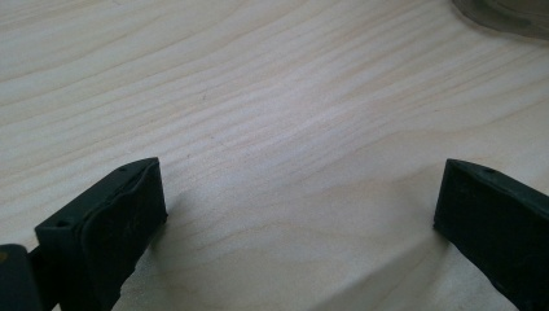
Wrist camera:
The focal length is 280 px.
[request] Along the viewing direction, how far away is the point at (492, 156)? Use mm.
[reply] 111
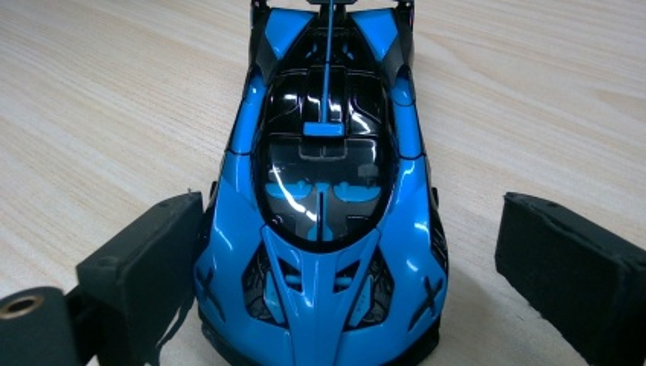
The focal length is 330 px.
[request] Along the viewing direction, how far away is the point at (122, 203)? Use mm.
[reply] 123
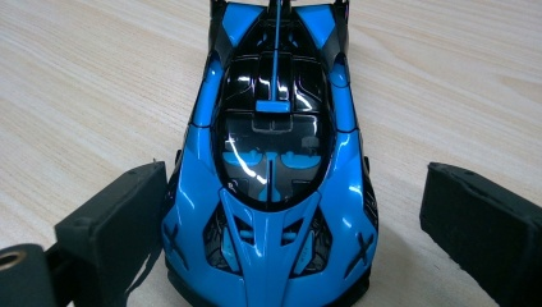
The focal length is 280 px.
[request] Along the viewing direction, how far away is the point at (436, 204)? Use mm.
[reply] 80
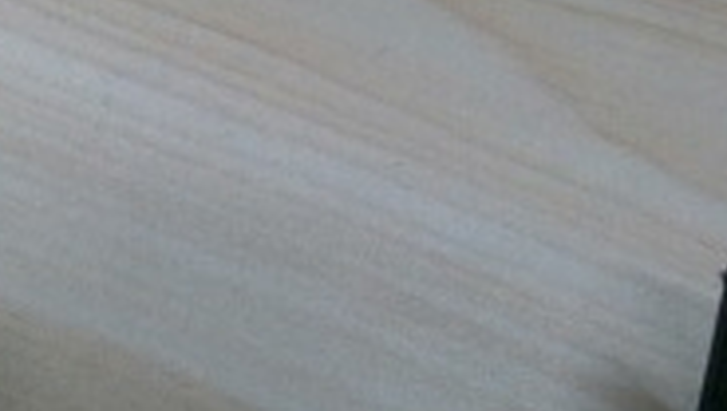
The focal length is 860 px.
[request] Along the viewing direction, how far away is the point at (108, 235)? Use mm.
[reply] 105
